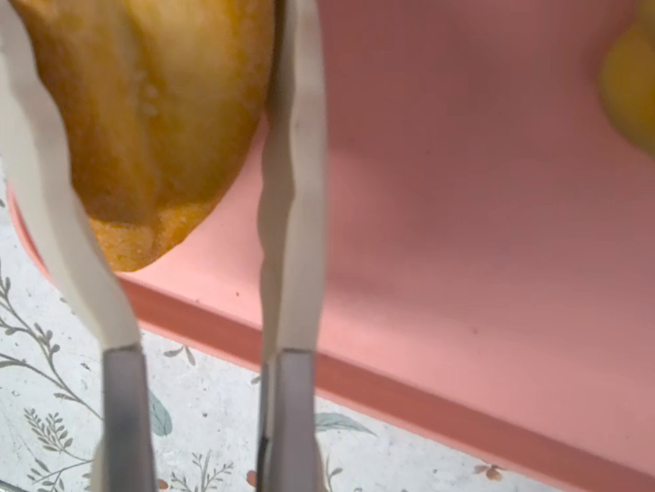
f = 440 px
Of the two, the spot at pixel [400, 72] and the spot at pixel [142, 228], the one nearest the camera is the spot at pixel [142, 228].
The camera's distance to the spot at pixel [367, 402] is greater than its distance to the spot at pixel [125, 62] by 6cm.
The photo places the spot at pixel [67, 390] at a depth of 16cm.
